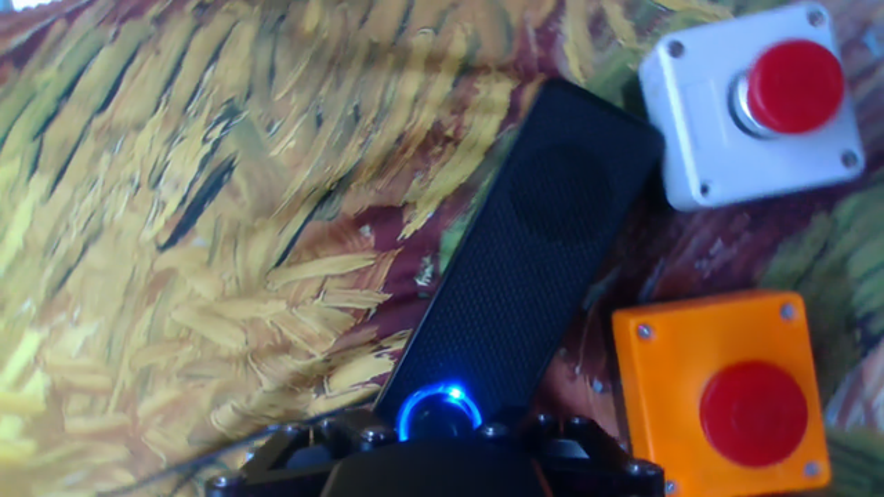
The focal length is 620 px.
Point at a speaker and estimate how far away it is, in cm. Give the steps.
Pixel: (582, 160)
Edges: (461, 247), (578, 309)
Span in the image = sqrt((578 - 461)**2 + (309 - 247)**2) = 132 px
Actual span ~ 5.7 cm
Depth = focal length * actual span / span in the image = 620 * 5.7 / 132 = 26.8 cm
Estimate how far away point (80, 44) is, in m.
0.336
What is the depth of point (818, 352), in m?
0.317
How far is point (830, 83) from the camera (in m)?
0.228
